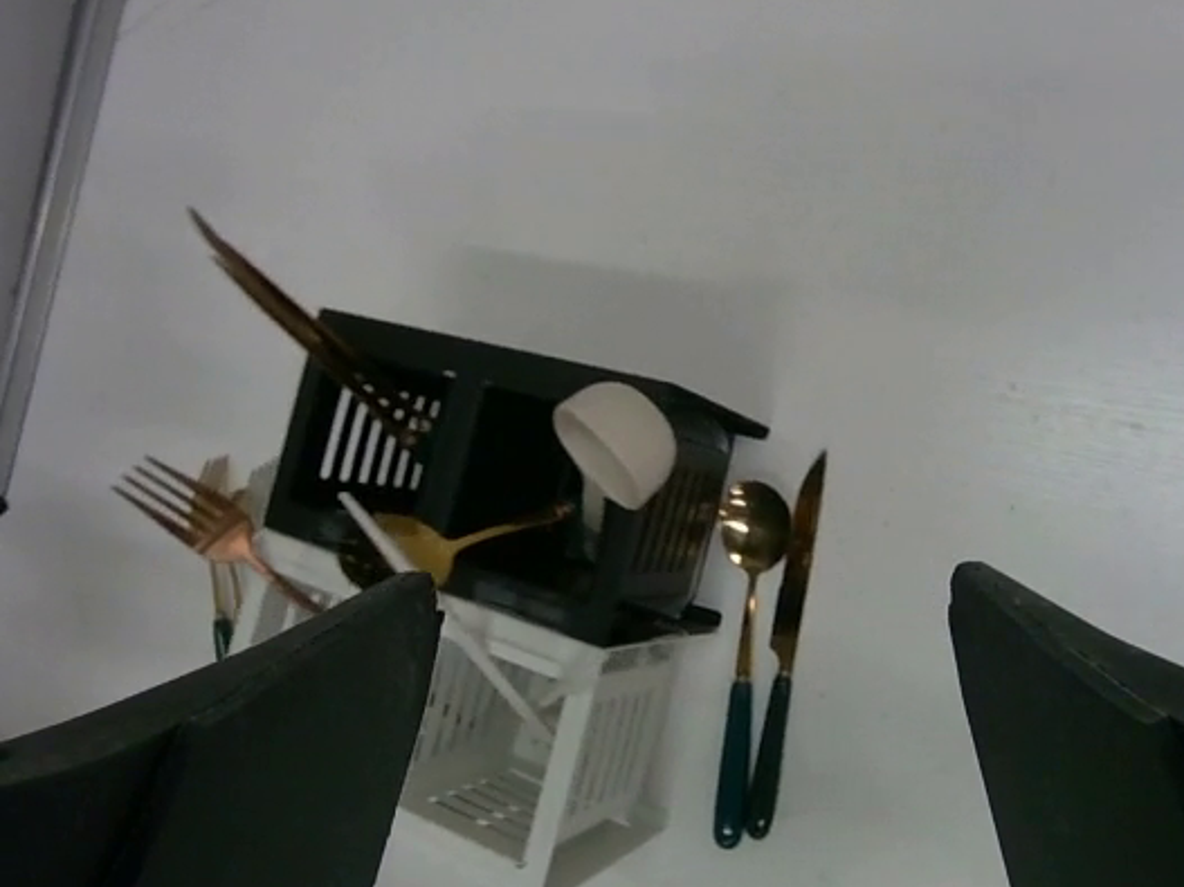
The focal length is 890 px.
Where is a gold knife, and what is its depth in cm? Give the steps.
Location: (812, 497)
Opposite edges: (756, 838), (811, 465)
Apparent size = √((811 − 756)² + (838 − 465)²) = 377 px
True size ≈ 18.8 cm
Depth = focal length × true size ÷ apparent size = 890 × 18.8 ÷ 377 = 44.4 cm
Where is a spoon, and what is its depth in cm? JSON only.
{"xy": [756, 526], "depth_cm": 45.2}
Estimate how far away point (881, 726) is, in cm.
43.0
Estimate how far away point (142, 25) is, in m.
0.675
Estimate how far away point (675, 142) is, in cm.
50.1
